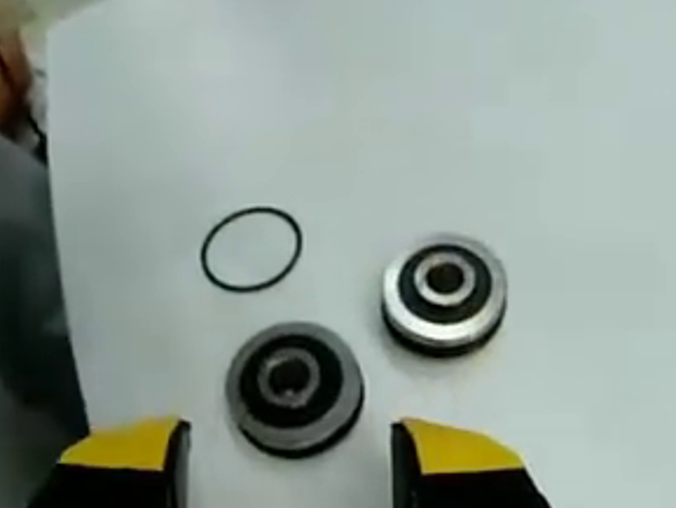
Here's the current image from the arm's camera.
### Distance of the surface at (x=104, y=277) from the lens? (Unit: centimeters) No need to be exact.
Approximately 20 cm

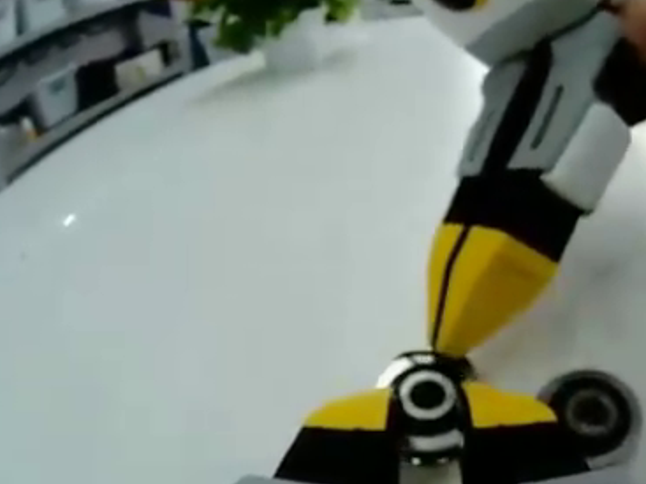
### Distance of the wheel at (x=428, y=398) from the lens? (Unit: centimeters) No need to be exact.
Approximately 12 cm

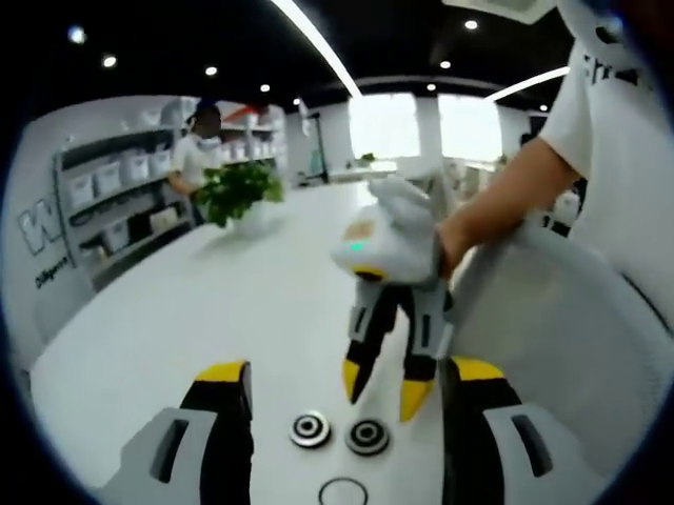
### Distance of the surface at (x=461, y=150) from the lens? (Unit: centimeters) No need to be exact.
Approximately 401 cm

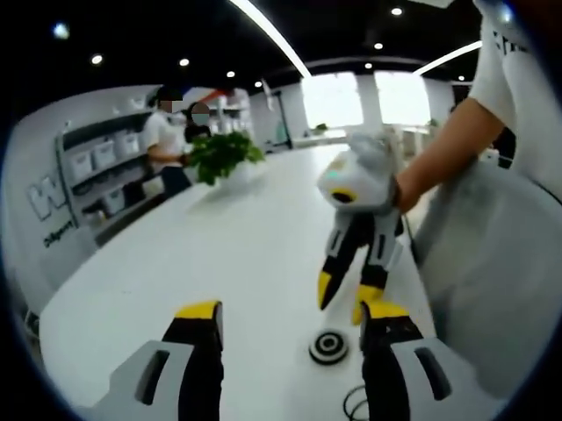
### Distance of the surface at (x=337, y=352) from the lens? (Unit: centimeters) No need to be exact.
Approximately 15 cm

